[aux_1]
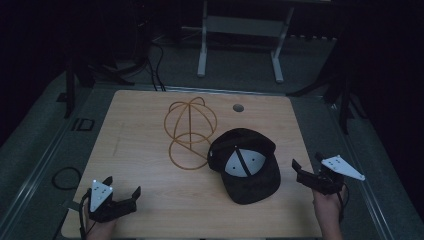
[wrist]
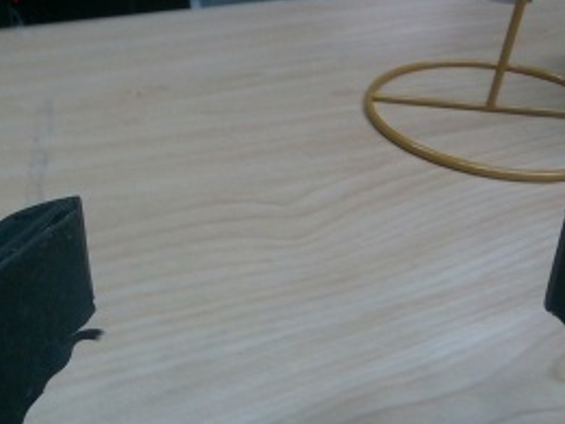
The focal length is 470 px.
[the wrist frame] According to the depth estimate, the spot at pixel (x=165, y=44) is 41 cm from the camera.
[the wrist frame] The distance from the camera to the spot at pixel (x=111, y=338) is 17 cm.
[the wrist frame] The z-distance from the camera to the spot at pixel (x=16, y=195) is 24 cm.
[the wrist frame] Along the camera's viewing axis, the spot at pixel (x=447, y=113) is 30 cm out.
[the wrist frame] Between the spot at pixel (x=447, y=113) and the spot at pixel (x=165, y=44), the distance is 25 cm.
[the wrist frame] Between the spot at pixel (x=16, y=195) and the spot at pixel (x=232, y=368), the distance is 16 cm.
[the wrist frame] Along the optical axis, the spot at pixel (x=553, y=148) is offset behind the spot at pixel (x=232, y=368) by 11 cm.
